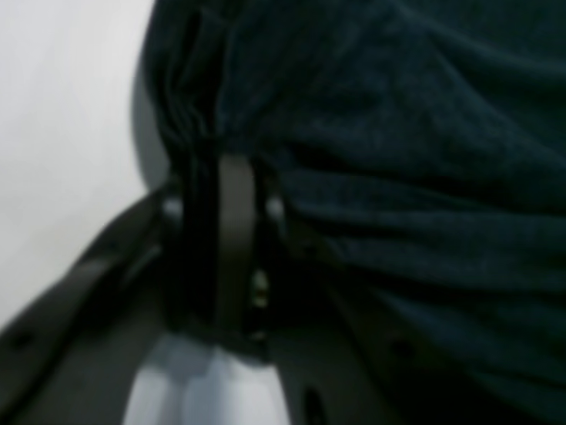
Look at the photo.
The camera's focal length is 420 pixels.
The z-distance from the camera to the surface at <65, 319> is 6 cm.
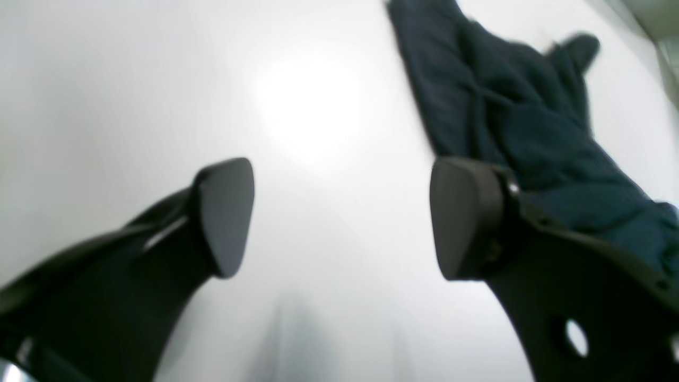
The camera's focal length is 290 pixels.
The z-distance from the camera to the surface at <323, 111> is 22 cm.
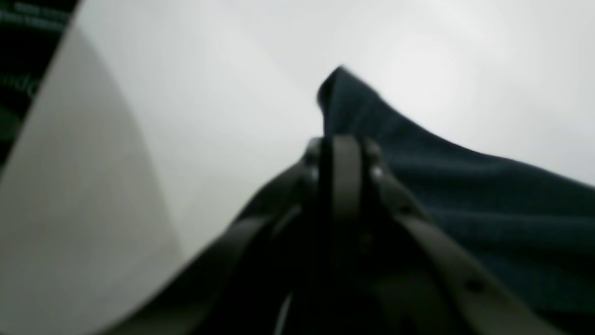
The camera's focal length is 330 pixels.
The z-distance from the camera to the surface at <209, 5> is 24 cm.
